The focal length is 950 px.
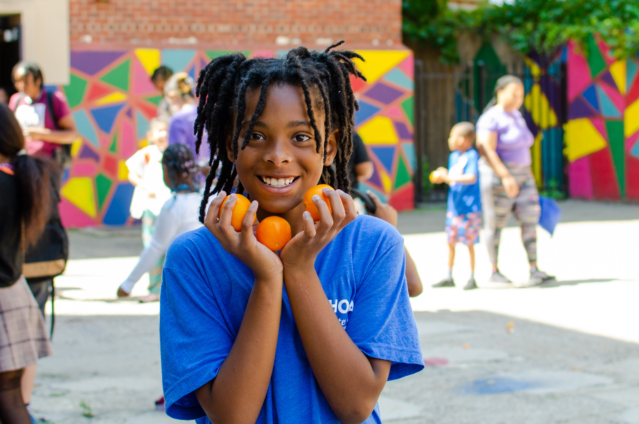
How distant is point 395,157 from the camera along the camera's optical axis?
50.2ft

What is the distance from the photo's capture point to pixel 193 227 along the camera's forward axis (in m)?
5.72

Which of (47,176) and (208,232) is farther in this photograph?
(47,176)

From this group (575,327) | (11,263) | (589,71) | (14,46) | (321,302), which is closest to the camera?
(321,302)

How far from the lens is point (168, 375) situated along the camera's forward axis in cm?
191

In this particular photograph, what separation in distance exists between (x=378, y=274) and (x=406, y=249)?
0.29 metres

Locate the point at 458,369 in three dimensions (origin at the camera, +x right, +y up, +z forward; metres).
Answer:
(0.89, -1.01, 6.20)

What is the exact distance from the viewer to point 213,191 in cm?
233

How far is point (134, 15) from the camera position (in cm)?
1366

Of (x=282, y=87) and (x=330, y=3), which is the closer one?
(x=282, y=87)

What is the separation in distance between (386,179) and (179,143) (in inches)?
368

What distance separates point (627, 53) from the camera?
619 inches

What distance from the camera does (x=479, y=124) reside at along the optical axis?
8.92 meters

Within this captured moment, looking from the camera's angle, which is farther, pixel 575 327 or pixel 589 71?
pixel 589 71

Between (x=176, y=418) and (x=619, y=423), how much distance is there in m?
3.76

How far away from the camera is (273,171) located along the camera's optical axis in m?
1.90

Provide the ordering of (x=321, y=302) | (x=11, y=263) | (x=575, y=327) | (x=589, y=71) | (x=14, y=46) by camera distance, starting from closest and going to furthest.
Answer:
1. (x=321, y=302)
2. (x=11, y=263)
3. (x=575, y=327)
4. (x=14, y=46)
5. (x=589, y=71)

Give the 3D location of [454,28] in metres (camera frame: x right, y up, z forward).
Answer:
(2.65, 3.59, 18.69)

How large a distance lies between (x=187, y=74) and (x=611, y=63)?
828 centimetres

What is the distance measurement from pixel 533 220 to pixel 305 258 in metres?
7.51

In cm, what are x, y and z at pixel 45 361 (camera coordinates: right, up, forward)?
(-188, -102, 648)

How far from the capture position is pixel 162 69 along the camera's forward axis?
30.7ft

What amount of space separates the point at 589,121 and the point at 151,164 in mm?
10846
